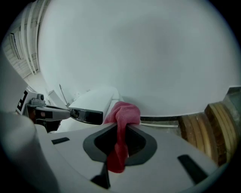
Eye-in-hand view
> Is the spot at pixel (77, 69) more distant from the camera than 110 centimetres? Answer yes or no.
No.
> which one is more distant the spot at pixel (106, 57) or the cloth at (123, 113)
The spot at pixel (106, 57).
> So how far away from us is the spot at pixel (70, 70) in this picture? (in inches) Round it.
Around 20 inches.
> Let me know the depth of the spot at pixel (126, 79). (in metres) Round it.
Around 0.36 metres.
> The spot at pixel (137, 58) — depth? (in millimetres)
Around 267 millimetres.
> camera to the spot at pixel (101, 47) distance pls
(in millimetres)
Around 282 millimetres.
